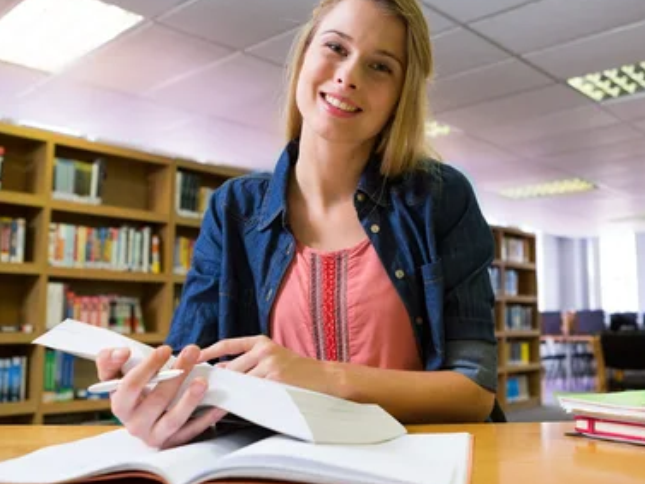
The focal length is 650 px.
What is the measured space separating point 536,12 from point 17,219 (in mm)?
2992

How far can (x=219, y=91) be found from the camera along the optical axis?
492 centimetres

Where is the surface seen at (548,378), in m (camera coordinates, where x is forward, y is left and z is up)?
(10.24, -3.66, -2.22)

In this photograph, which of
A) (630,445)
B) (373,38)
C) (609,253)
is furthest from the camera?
(609,253)

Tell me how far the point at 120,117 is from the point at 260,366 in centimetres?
522

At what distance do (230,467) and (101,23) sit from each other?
13.2 feet

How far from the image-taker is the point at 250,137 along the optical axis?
6.11 metres

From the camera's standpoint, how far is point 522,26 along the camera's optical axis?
3657mm

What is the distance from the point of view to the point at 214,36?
3.98m

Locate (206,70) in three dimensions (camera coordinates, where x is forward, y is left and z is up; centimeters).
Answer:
(454, 79, 117)

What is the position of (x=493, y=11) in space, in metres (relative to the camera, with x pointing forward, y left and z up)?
(3.50, -0.94, 1.26)

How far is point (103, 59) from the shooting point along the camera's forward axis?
14.4 ft

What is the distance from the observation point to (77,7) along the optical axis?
3803 mm

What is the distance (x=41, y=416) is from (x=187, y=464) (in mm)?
3359

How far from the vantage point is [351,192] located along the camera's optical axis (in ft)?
4.08

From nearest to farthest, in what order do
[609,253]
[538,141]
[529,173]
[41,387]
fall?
[41,387] < [538,141] < [529,173] < [609,253]

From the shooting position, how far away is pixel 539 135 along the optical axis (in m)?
5.75

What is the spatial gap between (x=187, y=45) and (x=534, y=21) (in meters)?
2.10

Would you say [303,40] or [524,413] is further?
[524,413]

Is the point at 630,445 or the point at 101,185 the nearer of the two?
the point at 630,445

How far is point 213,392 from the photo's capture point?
1.95ft

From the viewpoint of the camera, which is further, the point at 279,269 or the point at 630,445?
the point at 279,269

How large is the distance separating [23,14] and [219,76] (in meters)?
1.25
